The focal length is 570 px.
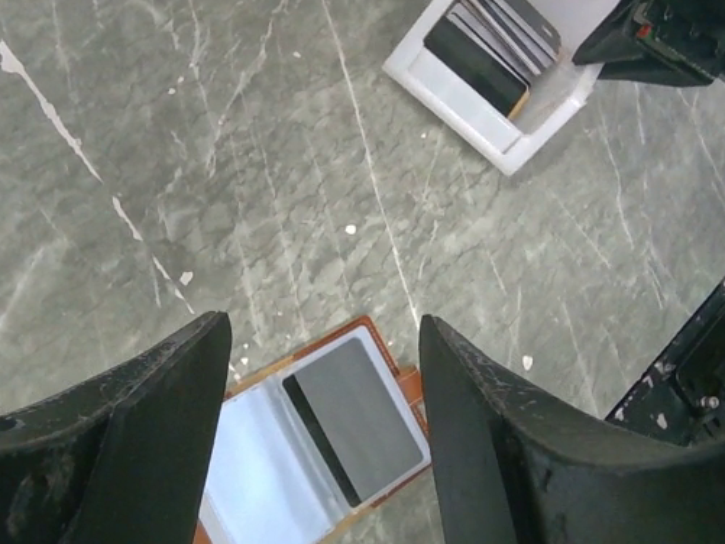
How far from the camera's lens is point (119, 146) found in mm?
334

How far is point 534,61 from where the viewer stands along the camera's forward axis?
1.461 feet

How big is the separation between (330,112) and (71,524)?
35.3 cm

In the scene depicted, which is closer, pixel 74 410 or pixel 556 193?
pixel 74 410

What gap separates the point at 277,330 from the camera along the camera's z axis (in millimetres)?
347

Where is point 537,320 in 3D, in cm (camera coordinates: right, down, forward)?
(12.9, 3.6, 42.2)

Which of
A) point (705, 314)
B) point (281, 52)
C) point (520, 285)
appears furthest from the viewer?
point (705, 314)

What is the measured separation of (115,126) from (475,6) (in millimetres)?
283

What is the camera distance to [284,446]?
0.324 meters

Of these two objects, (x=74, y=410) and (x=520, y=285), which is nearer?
(x=74, y=410)

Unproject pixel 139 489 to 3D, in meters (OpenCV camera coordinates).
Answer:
(-0.038, 0.037, 0.095)

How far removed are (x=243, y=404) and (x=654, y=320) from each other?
34.0cm

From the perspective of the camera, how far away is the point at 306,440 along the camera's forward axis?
0.329m

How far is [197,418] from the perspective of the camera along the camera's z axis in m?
0.128

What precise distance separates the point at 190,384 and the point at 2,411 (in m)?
0.223

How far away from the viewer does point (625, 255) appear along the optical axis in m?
0.470

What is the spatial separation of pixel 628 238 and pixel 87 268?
411mm

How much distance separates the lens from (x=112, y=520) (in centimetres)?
8.5

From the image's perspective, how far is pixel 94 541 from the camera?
0.260 ft

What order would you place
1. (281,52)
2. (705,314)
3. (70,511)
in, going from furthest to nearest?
(705,314) > (281,52) > (70,511)

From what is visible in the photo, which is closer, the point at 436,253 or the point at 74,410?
the point at 74,410

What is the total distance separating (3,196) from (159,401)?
266 millimetres

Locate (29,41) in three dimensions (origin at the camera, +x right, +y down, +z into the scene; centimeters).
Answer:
(-19.9, -13.8, 32.7)
